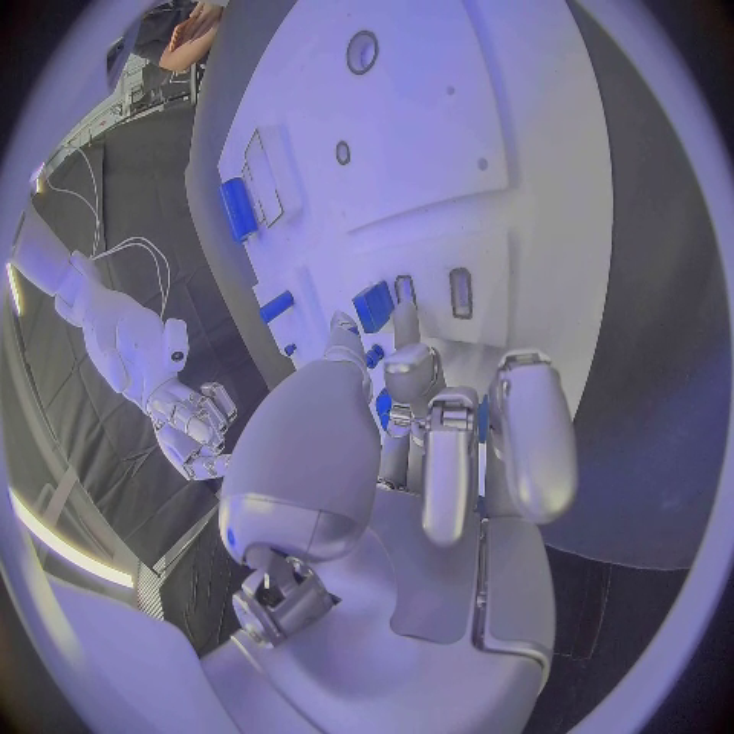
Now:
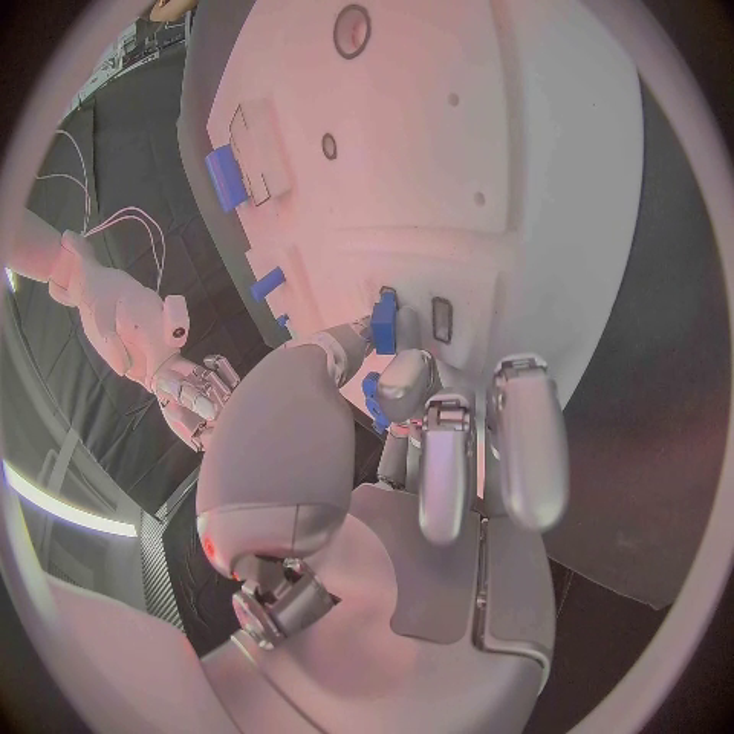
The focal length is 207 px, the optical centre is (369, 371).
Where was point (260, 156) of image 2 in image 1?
[274, 174]
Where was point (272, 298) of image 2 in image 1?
[278, 328]
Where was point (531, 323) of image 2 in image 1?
[545, 272]
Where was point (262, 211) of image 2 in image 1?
[271, 238]
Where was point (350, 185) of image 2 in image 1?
[363, 184]
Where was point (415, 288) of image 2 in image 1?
[429, 268]
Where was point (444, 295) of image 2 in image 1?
[460, 265]
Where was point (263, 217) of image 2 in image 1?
[272, 246]
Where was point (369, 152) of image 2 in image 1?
[380, 148]
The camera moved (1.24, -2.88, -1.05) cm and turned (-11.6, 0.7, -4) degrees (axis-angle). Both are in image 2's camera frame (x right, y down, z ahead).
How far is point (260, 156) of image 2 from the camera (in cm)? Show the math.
Match in image 1: (274, 174)
Lens distortion: too large to triangulate
Estimated depth ≈ 11.0 cm
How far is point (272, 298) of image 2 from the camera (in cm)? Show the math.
Match in image 1: (278, 328)
Lens distortion: too large to triangulate
Estimated depth ≈ 28.2 cm
